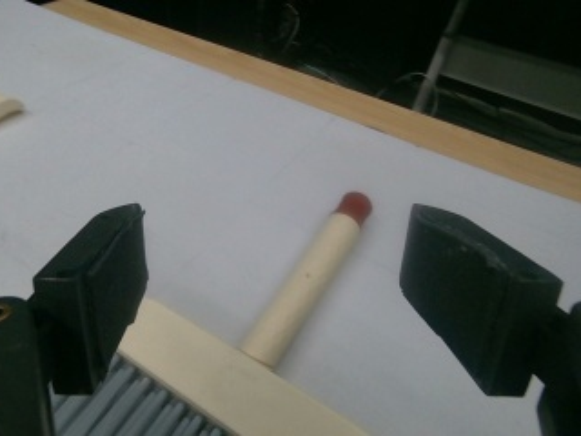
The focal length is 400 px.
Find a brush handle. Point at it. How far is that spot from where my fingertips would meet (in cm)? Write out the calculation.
Where the fingertips would meet: at (273, 240), depth: about 11.2 cm
Brush handle: at (265, 344), depth: about 19.7 cm
Ahead = object depth - fingertip depth = 19.7 - 11.2 = 8.5 cm
Right of the fingertips: about 0.3 cm
Down from the fingertips: about 5.6 cm
Straight-line distance = sqrt(ahead^2 + right^2 + down^2) = sqrt(8.5^2 + 0.3^2 + 5.6^2) = 10.2 cm
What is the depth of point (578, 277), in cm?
25.4
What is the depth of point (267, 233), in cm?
26.7
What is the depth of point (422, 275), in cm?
9.1
